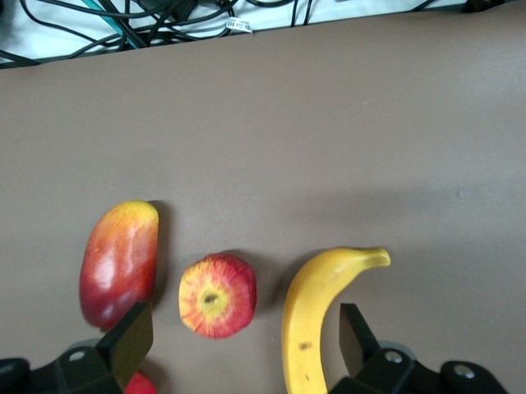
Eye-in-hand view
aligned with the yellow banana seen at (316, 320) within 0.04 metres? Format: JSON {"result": false}
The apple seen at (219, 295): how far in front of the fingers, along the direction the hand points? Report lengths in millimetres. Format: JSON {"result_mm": 93}
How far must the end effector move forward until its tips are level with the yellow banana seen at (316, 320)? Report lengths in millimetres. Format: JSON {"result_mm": 110}
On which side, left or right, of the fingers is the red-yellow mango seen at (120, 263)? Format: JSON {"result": "left"}
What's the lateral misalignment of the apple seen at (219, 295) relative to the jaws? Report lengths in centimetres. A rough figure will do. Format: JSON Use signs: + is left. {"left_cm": 3}
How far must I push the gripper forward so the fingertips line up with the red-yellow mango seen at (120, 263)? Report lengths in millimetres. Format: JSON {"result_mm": 112}
